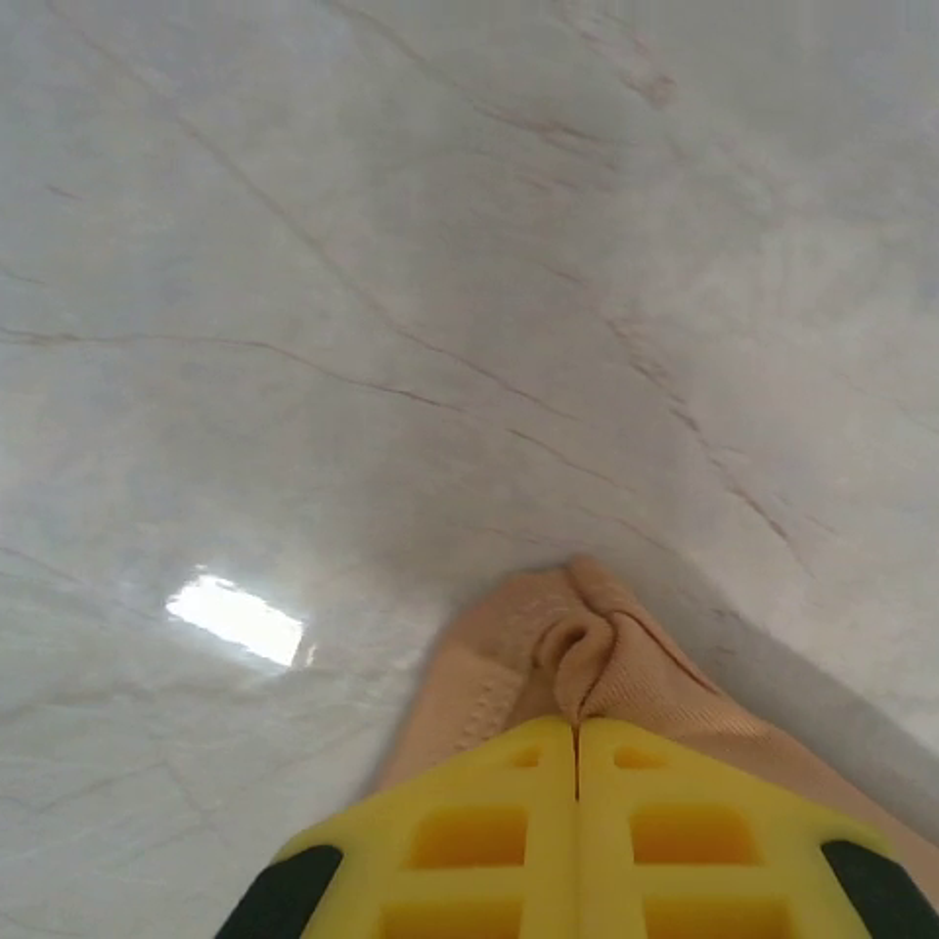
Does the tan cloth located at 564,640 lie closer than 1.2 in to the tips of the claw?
Yes

